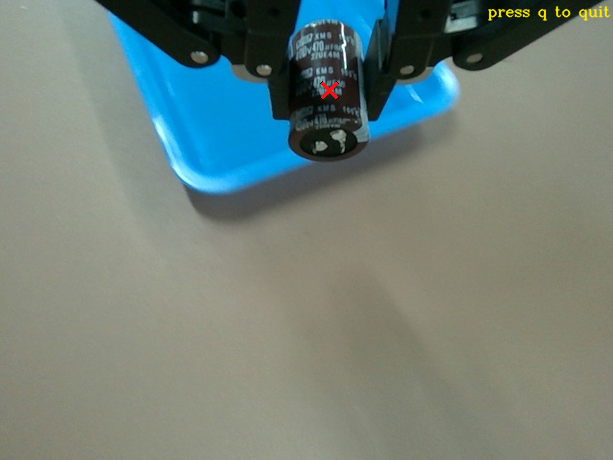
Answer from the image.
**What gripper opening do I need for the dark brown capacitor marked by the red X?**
I'd estimate 2.7 cm.

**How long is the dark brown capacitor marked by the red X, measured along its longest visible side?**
That's around 5.1 cm.

